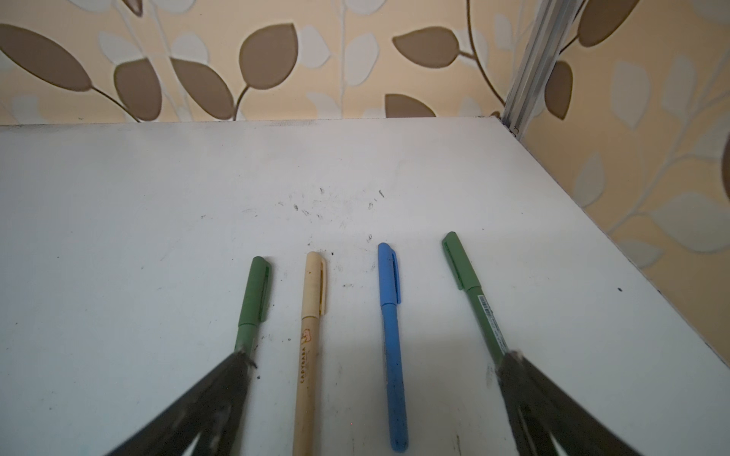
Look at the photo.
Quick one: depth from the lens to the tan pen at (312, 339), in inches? 7.0 in.
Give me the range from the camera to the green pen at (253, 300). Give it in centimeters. 19.6 cm.
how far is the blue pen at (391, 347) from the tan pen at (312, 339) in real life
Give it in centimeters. 5.5 cm.
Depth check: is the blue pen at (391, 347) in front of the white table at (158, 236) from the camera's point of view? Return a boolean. True
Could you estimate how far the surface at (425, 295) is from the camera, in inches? 8.3 in.
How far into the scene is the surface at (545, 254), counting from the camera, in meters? 0.242 m.
